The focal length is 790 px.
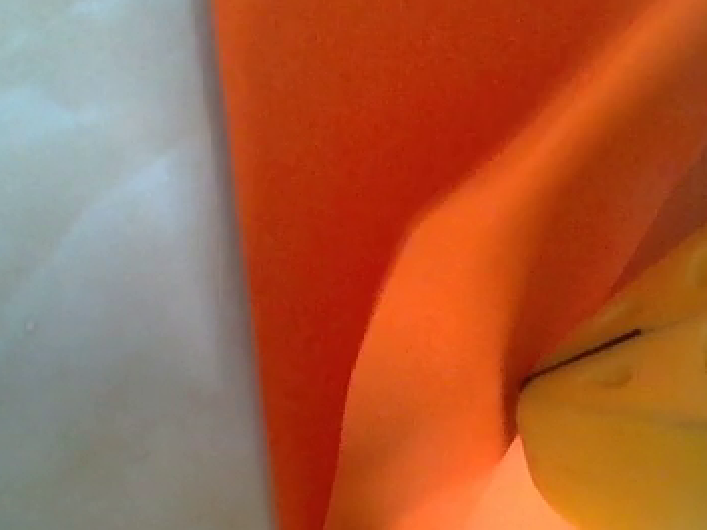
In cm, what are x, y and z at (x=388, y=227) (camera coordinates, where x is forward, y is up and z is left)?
(8.5, 0.4, -0.4)

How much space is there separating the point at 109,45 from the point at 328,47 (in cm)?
2.1

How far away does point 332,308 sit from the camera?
83 mm

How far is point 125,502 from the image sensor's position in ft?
0.249

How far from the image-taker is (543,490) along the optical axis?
0.298 feet

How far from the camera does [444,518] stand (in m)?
0.094

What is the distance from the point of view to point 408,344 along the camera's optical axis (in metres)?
0.087

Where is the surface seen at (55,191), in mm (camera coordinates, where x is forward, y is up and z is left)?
(70, 6, 26)

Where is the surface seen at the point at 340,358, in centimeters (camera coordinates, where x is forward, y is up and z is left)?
(8.4, -1.0, 0.1)

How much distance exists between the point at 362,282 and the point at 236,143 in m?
0.020

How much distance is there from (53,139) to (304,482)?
43 millimetres

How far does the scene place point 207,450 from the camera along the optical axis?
0.080 m

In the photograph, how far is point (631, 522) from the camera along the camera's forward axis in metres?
0.076

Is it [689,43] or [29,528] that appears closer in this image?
[29,528]

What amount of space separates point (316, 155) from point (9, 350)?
34 millimetres

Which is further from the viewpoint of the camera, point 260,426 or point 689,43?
point 689,43

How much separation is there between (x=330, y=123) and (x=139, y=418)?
0.035 meters

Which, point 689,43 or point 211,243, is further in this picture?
point 689,43

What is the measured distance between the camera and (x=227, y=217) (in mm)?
78

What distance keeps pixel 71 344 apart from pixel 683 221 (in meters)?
0.081

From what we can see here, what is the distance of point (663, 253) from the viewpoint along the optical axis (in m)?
0.107
